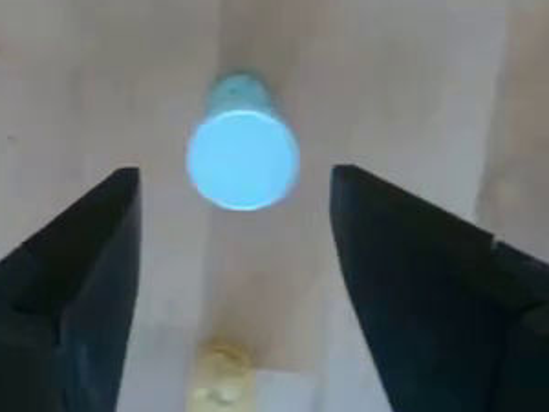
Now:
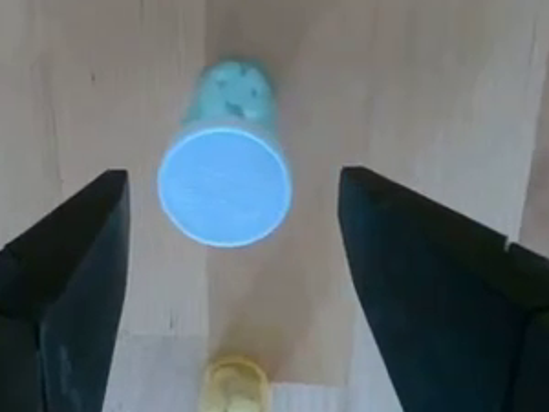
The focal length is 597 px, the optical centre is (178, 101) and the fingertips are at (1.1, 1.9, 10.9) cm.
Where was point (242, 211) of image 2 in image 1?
[255, 181]
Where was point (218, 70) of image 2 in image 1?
[229, 82]
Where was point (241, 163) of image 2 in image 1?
[257, 142]
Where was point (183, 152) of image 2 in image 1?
[211, 129]
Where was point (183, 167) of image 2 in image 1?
[211, 141]
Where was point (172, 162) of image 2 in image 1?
[202, 136]
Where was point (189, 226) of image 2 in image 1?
[210, 192]
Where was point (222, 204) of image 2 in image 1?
[240, 173]
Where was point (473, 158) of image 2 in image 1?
[435, 168]
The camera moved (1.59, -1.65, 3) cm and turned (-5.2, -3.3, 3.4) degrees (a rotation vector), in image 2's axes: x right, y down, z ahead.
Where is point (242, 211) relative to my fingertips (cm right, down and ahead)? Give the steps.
In image 1: (255, 181)
Lens distortion: small
Corrected for the turn = (255, 181) rotated by (5.2, 3.3, -3.4) degrees = (293, 121)
Parallax in y = 121 − 211 = -90 px
Pixels from centre = 121 − 101 = 20 px
Depth = (focal length × move down − pixels from centre × move ahead) / parallax = (597 × (-1.65) − 20 × 3) / (-90) = (-985.05 − 60) / (-90) = -1045.05 / (-90) = 11.6 cm
Right of the camera = (x − centre x) × depth / focal length = (242 − 178) × 11.6 / 597 = 1.2 cm
Down from the camera = (y − centre y) × depth / focal length = (211 − 101) × 11.6 / 597 = 2.1 cm
Offset = (right, down, depth) − fingertips = (1.2, 2.1, 11.6) − (1.1, 1.9, 10.9) = (0.1, 0.2, 0.7) cm
Between the fingers? maybe
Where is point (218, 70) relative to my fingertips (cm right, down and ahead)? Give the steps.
In image 1: (229, 82)
Lens distortion: small
Corrected for the turn = (229, 82) rotated by (5.2, 3.3, -3.4) degrees = (261, 23)
Parallax in y = 23 − 70 = -47 px
Pixels from centre = 23 − 101 = -78 px
Depth = (focal length × move down − pixels from centre × move ahead) / parallax = (597 × (-1.65) − (-78) × 3) / (-47) = (-985.05 − (-234)) / (-47) = -751.05 / (-47) = 16.0 cm
Right of the camera = (x − centre x) × depth / focal length = (218 − 178) × 16.0 / 597 = 1.1 cm
Down from the camera = (y − centre y) × depth / focal length = (70 − 101) × 16.0 / 597 = -0.8 cm
Offset = (right, down, depth) − fingertips = (1.1, -0.8, 16.0) − (1.1, 1.9, 10.9) = (0.0, -2.7, 5.1) cm
Between the fingers? no
